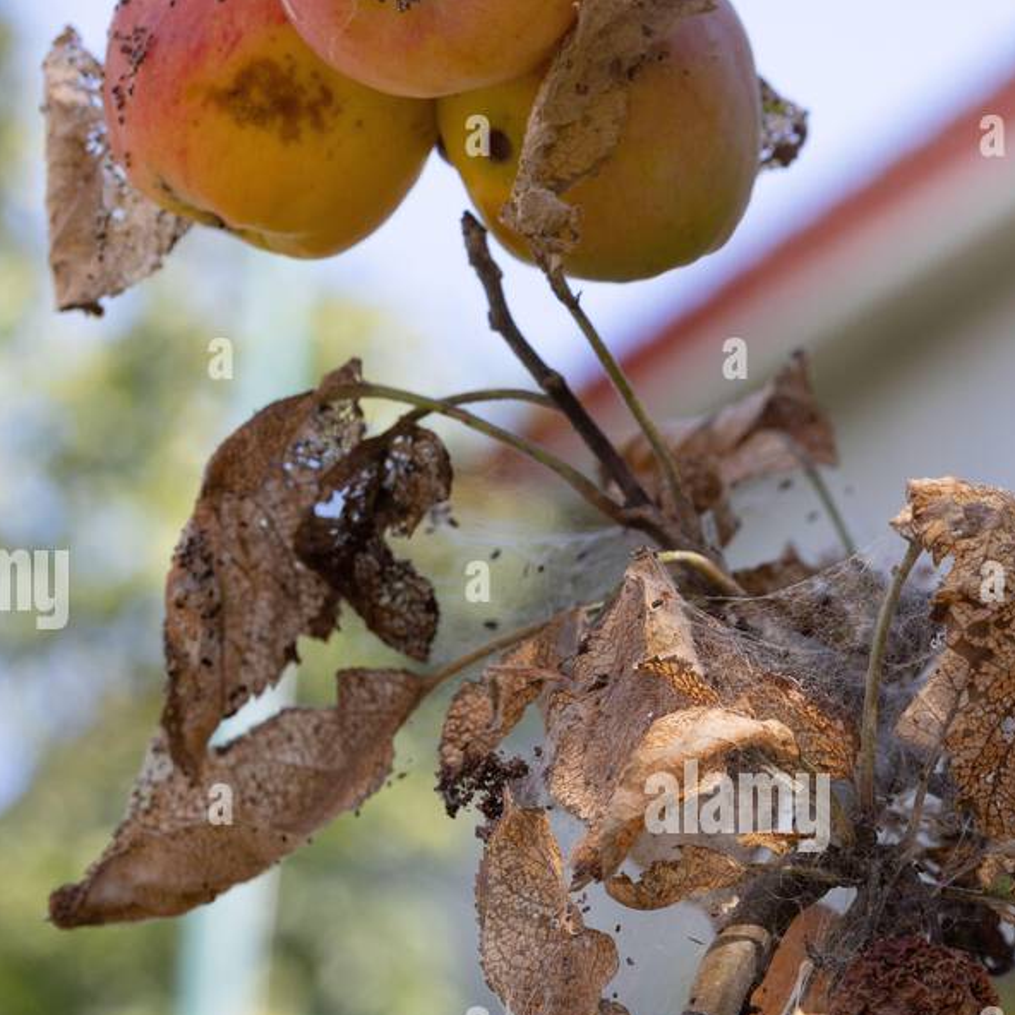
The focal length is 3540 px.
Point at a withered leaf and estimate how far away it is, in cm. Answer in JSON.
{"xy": [247, 563], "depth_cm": 57.5}
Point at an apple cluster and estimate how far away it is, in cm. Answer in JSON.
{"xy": [415, 19], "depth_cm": 51.9}
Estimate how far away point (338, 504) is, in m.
0.582
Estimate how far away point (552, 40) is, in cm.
53.4
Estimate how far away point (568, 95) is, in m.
0.524
